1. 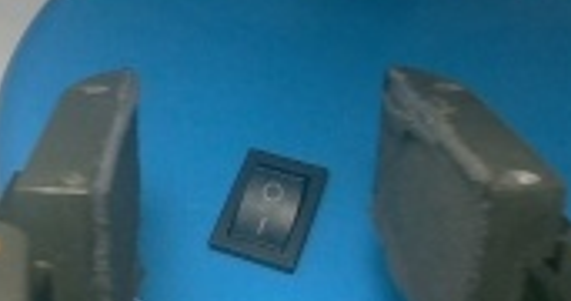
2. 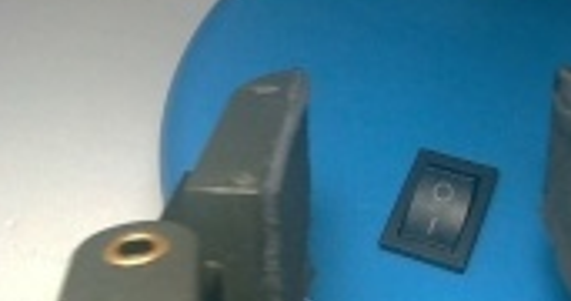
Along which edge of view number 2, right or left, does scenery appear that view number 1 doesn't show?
Left
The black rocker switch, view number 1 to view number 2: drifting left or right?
Right
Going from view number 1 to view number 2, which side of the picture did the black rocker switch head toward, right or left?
Right
